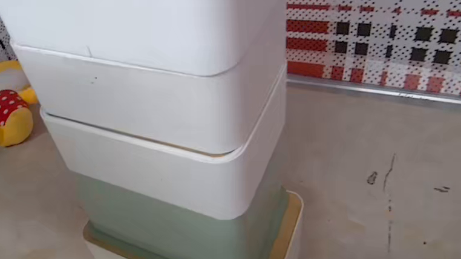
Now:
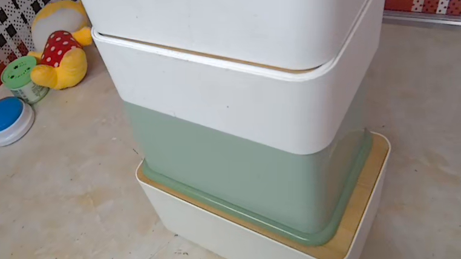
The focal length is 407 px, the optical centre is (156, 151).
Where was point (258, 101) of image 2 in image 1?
[185, 177]
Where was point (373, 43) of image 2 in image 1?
[279, 123]
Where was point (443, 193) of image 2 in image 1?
[351, 240]
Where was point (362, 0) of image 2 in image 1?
[264, 96]
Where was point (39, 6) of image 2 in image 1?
out of view
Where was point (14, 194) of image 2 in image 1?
out of view
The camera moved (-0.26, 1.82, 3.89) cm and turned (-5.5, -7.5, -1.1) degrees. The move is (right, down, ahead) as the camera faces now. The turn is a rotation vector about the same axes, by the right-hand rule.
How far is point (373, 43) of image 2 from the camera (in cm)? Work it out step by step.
In image 1: (279, 123)
Lens distortion: small, but non-square pixels can throw off triangulation
Depth ≈ 27.4 cm
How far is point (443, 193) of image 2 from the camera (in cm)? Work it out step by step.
In image 1: (351, 240)
Lens distortion: small, but non-square pixels can throw off triangulation
Depth ≈ 41.4 cm
